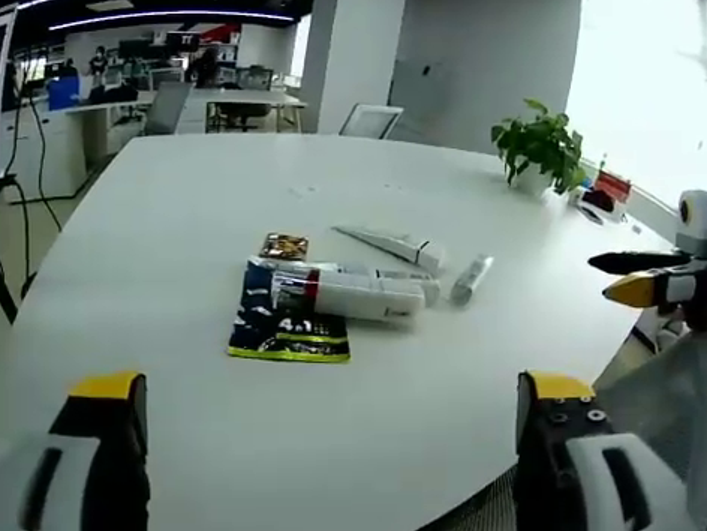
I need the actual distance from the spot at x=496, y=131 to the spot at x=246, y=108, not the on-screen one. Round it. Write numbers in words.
Two hundred seventy-one centimetres.
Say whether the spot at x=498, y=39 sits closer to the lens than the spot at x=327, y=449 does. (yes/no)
No.
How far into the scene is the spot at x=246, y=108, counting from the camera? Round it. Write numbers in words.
Two hundred eighty-five centimetres.
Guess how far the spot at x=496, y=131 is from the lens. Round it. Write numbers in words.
One hundred one centimetres.
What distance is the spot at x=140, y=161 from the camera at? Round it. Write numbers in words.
Sixty-six centimetres.
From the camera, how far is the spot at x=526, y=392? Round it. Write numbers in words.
Nine centimetres.
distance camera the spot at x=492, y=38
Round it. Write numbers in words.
Two hundred twenty-six centimetres.
